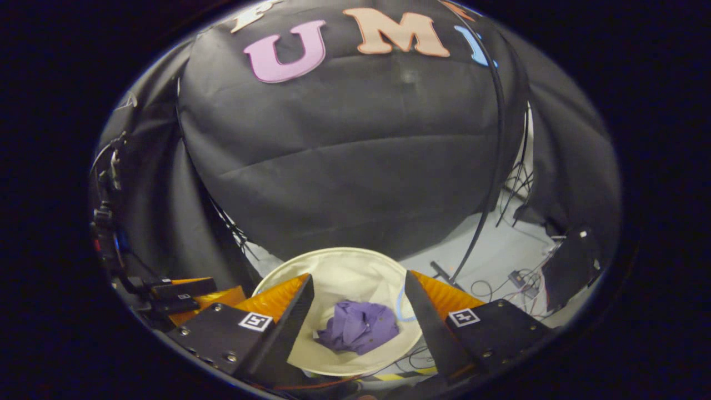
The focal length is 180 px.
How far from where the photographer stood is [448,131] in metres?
0.529

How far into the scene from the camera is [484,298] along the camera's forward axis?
606 millimetres

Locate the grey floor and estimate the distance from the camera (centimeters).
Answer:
(489, 250), 80.4 centimeters

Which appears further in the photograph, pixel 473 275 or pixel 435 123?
pixel 473 275

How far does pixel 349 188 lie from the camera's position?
61.0cm

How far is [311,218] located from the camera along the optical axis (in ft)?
2.148

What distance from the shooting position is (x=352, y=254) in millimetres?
438

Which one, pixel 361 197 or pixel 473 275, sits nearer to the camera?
pixel 361 197

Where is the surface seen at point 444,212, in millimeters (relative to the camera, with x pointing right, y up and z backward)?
(405, -43, -750)

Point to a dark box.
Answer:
(572, 267)

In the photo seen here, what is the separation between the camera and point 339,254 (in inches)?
17.31

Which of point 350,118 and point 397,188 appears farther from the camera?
point 397,188

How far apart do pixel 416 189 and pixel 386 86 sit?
0.436 m

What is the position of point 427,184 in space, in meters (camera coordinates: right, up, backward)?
(0.275, 0.086, -0.646)

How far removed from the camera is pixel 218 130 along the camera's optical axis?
0.420 meters

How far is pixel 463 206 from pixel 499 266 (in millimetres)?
486

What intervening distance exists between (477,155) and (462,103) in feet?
0.858

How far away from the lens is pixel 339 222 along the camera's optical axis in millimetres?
683

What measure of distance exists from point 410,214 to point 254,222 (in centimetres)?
65.1
